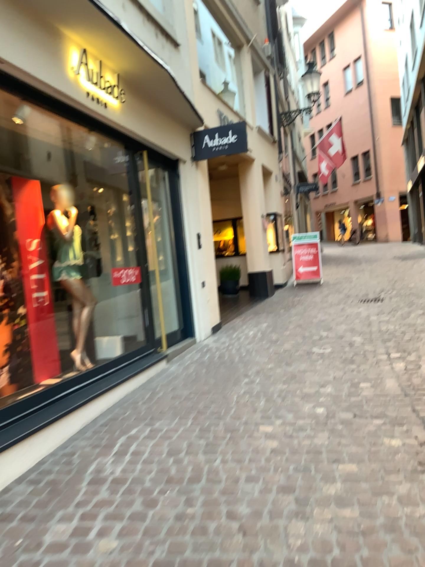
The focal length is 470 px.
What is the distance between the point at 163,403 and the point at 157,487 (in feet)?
4.14

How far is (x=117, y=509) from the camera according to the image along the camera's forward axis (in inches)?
91.2

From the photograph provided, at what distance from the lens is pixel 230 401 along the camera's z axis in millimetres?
3723

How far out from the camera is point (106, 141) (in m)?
4.58

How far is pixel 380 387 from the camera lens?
376 centimetres

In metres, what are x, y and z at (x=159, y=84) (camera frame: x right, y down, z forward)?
(-0.51, -1.88, 4.62)

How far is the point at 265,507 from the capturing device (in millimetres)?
2254

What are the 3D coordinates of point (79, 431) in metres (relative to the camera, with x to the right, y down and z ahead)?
(-0.90, 1.06, 3.23)

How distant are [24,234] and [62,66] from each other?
142 cm

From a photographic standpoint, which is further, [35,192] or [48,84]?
[35,192]

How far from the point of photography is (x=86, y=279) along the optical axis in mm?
4543

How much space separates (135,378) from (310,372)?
1.61 m

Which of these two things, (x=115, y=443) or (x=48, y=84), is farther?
(x=48, y=84)

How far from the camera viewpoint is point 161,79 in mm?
4559

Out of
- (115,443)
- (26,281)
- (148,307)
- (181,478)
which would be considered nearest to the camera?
(181,478)

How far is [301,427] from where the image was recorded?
10.3ft

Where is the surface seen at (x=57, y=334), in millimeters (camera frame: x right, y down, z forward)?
(-1432, 531, 4402)

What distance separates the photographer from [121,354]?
15.3 feet

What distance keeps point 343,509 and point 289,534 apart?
12.2 inches

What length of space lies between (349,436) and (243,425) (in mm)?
701

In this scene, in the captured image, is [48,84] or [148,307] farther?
[148,307]

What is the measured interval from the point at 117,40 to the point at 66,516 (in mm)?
3327

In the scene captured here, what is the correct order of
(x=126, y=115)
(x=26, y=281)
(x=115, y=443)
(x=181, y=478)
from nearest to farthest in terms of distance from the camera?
(x=181, y=478), (x=115, y=443), (x=26, y=281), (x=126, y=115)
